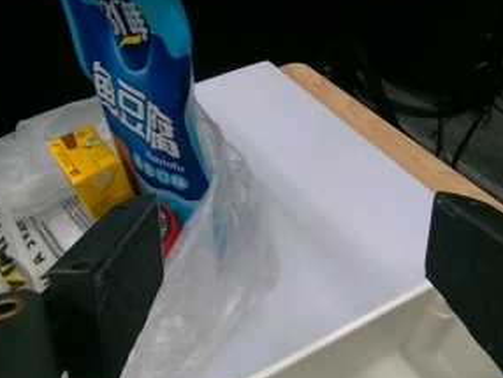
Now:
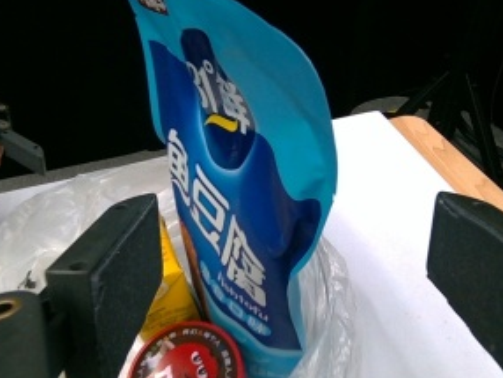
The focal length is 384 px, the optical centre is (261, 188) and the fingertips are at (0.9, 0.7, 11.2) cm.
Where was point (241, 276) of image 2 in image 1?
[160, 139]
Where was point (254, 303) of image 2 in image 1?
[172, 159]
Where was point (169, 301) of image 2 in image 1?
[114, 191]
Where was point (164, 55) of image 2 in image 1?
[80, 5]
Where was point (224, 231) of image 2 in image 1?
[145, 117]
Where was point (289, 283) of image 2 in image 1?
[187, 123]
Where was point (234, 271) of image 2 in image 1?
[155, 139]
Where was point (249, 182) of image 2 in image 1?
[153, 70]
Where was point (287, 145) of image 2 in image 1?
[167, 29]
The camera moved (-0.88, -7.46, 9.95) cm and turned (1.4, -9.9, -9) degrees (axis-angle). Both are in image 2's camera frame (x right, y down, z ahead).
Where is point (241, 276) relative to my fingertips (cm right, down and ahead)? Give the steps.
Same point in image 1: (160, 139)
Lens distortion: small
With the camera's turn undone = (160, 139) rotated by (-1.4, 9.9, 9) degrees = (236, 140)
Parallax in y = 140 - 276 = -136 px
Pixels from centre = 140 - 188 = -48 px
Depth = (focal length × move down - pixels from centre × move ahead) / parallax = (384 × (-7.46) - (-48) × 9.95) / (-136) = (-2864.64 - (-477.6)) / (-136) = -2387.04 / (-136) = 17.6 cm
Right of the camera = (x - centre x) × depth / focal length = (241 - 261) × 17.6 / 384 = -0.9 cm
Down from the camera = (y - centre y) × depth / focal length = (276 - 188) × 17.6 / 384 = 4.0 cm
Offset = (right, down, depth) - fingertips = (-0.9, 4.0, 17.6) - (0.9, 0.7, 11.2) = (-1.8, 3.3, 6.4) cm
Between the fingers? no
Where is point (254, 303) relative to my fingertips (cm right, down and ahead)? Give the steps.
Same point in image 1: (172, 159)
Lens distortion: small
With the camera's turn undone = (172, 159) rotated by (-1.4, 9.9, 9) degrees = (244, 161)
Parallax in y = 161 - 303 = -142 px
Pixels from centre = 161 - 188 = -27 px
Depth = (focal length × move down - pixels from centre × move ahead) / parallax = (384 × (-7.46) - (-27) × 9.95) / (-142) = (-2864.64 - (-268.65)) / (-142) = -2595.99 / (-142) = 18.3 cm
Right of the camera = (x - centre x) × depth / focal length = (254 - 261) × 18.3 / 384 = -0.3 cm
Down from the camera = (y - centre y) × depth / focal length = (303 - 188) × 18.3 / 384 = 5.5 cm
Offset = (right, down, depth) - fingertips = (-0.3, 5.5, 18.3) - (0.9, 0.7, 11.2) = (-1.2, 4.8, 7.1) cm
Between the fingers? no
